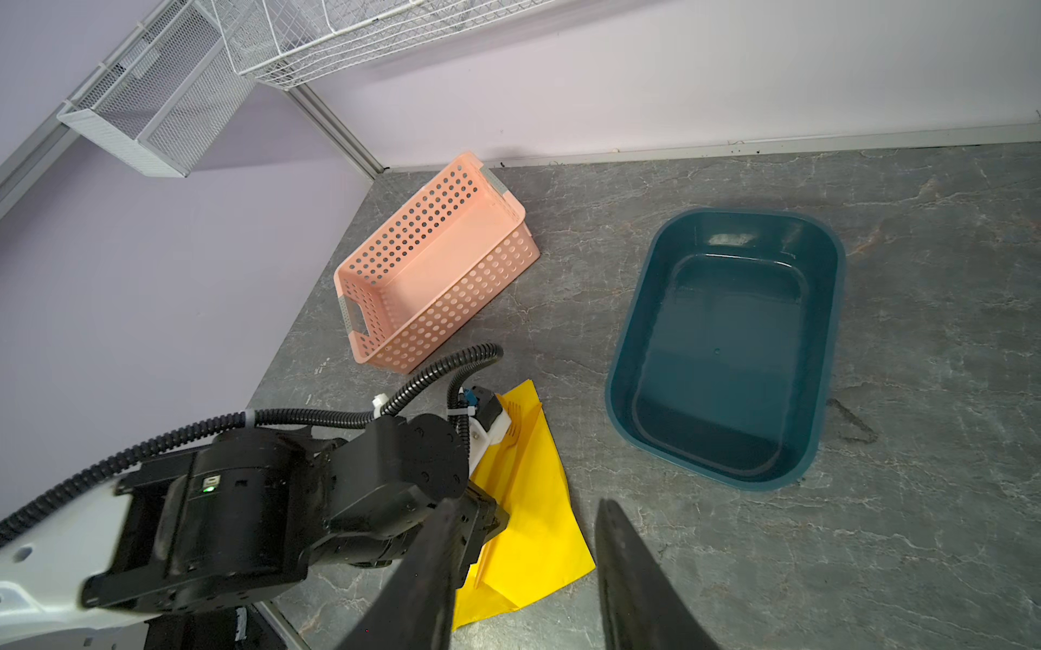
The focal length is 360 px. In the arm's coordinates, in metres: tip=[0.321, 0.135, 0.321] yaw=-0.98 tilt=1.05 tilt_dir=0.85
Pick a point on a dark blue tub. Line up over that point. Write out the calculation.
Dark blue tub: at (721, 369)
Going straight down, the gripper lands at: (659, 530)
Gap right in the picture ~ 0.086 m
Gap up in the picture ~ 0.134 m
Picture right, in the arm's axes = (cos(yaw), sin(yaw)) = (cos(-0.98), sin(-0.98)) = (0.557, -0.830)
Picture up, in the arm's axes = (-sin(yaw), cos(yaw)) = (0.830, 0.557)
Move = gap right * picture right + gap up * picture up = 0.086 * (0.557, -0.830) + 0.134 * (0.830, 0.557) = (0.159, 0.003) m
Goal = tip + move = (0.321, 0.135) + (0.159, 0.003) = (0.480, 0.138) m
Distance to move = sqrt(0.159**2 + 0.003**2) = 0.159 m
Lined up before the move (within 0.02 m)? 0.159 >= 0.02, so no
